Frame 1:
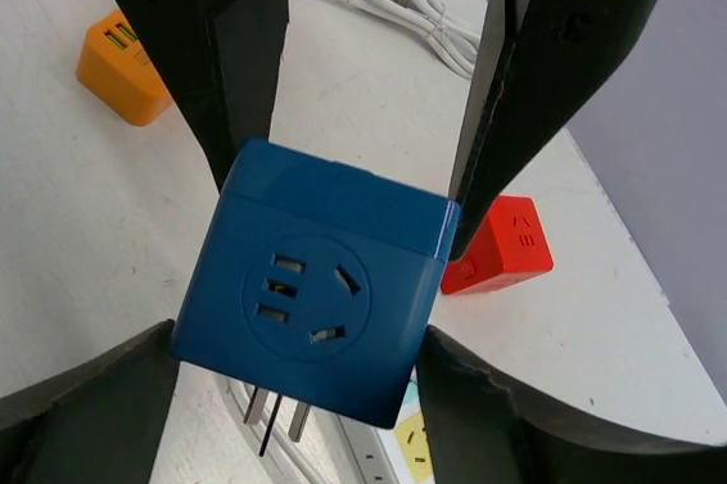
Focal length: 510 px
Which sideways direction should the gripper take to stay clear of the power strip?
left

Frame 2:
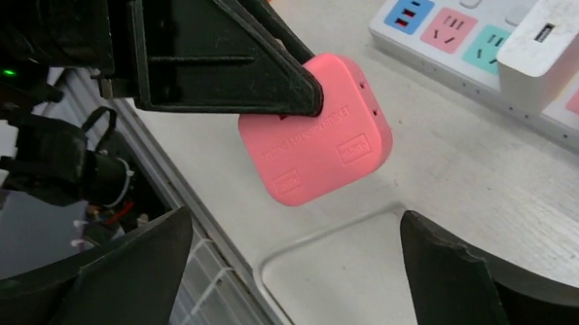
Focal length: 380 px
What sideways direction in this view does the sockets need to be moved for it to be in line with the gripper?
left

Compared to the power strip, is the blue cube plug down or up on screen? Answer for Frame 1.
up

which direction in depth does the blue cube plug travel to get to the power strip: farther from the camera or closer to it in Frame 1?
farther

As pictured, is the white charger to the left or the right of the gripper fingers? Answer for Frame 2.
right

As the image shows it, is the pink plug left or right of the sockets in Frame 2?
left

